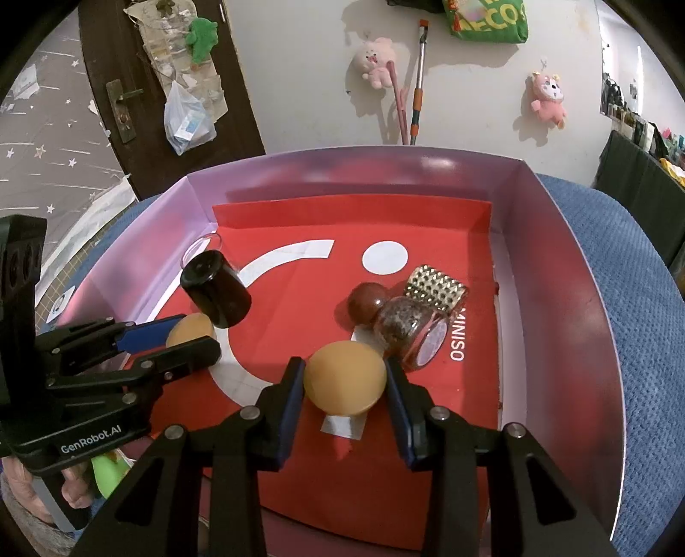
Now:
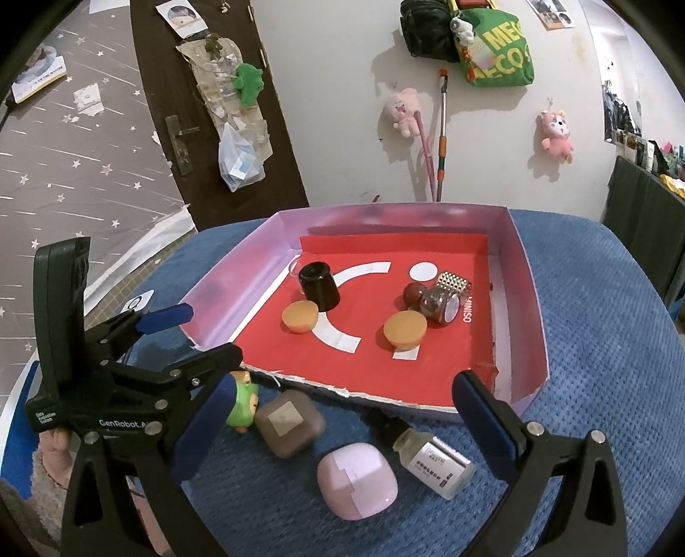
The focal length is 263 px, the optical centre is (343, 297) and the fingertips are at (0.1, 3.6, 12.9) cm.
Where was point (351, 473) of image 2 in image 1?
out of view
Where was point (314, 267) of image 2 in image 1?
[201, 262]
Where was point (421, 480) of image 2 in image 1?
out of view
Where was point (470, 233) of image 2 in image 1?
[463, 198]
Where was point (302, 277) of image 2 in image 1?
[183, 280]
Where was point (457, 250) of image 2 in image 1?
[441, 223]
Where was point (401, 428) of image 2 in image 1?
out of view
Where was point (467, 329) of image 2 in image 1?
[456, 375]
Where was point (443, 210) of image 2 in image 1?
[422, 159]
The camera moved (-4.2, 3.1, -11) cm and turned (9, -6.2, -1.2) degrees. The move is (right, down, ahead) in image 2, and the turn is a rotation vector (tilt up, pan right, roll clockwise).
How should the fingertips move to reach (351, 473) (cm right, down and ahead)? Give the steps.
In image 1: out of view, so can't triangulate
Estimated depth: about 13.3 cm
Right of the camera: about 0.5 cm
Down from the camera: about 10.6 cm
Offset = (right, down, depth) - fingertips = (0.5, 10.6, 13.3) - (0.1, 3.6, 12.9) = (0.4, 7.0, 0.4) cm
Would closing now pinch that exact spot? no
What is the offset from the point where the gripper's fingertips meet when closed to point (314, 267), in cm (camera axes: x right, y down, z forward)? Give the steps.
In image 1: (201, 262)
Lens distortion: too large to triangulate
Estimated depth: about 27.4 cm
Right of the camera = (x - centre x) * depth / focal length = (314 - 343) * 27.4 / 263 = -3.0 cm
Down from the camera = (y - centre y) * depth / focal length = (267 - 297) * 27.4 / 263 = -3.1 cm
Offset = (right, down, depth) - fingertips = (-3.0, -3.1, 27.4) - (0.1, 3.6, 12.9) = (-3.1, -6.7, 14.5) cm
Would closing now pinch that exact spot? no
